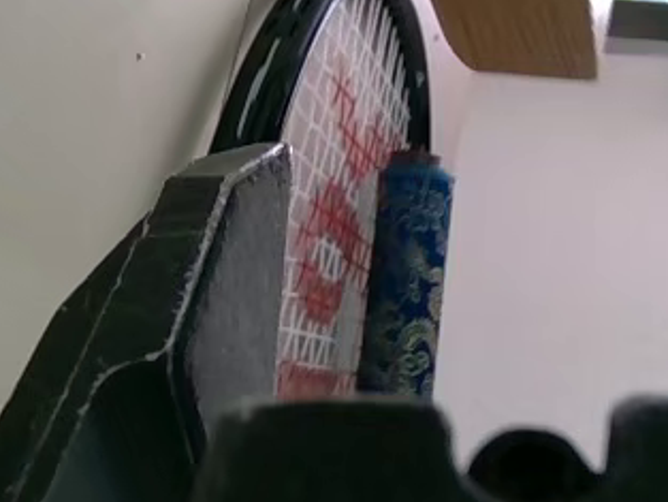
Between the point at (182,374) and the point at (370,344), the lens is nearest to the point at (182,374).
When the point at (148,409) and the point at (306,304) are compared by distance to the camera, the closer is the point at (148,409).
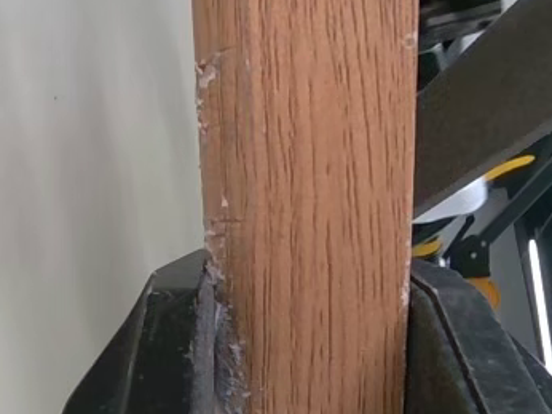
Between the point at (161,270) and the point at (64,203), the lens is nearest to the point at (161,270).
